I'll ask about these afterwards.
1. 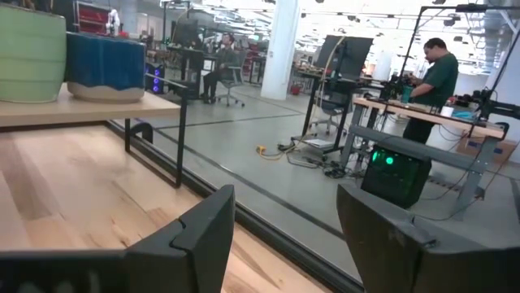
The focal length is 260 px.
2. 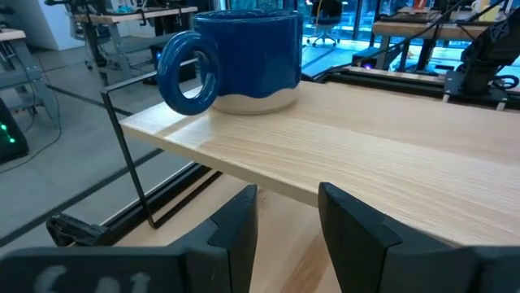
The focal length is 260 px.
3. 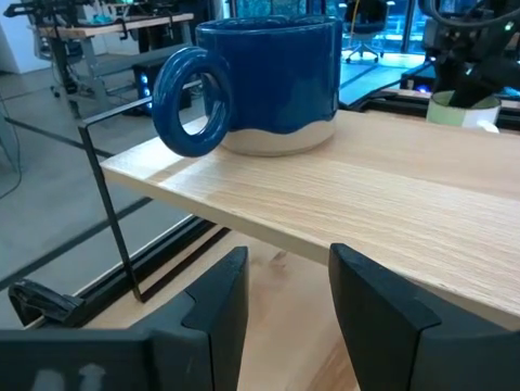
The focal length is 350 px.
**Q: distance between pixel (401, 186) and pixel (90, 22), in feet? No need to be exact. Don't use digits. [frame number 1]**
Nineteen feet.

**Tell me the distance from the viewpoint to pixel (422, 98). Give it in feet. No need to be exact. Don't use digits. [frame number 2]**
Two feet.

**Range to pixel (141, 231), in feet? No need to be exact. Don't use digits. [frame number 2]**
One foot.

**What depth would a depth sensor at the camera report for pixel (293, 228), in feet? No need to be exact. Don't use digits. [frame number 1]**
Six feet.

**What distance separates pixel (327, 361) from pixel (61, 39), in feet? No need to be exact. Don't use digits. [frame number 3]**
Eleven feet.

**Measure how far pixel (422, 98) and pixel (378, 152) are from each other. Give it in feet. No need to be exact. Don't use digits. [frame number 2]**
Two feet.

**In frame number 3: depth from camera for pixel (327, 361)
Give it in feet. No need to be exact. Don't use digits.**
One foot.

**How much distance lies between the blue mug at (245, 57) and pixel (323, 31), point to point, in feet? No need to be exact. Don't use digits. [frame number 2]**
Thirteen feet.

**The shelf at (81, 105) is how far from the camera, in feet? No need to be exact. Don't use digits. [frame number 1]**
One foot.

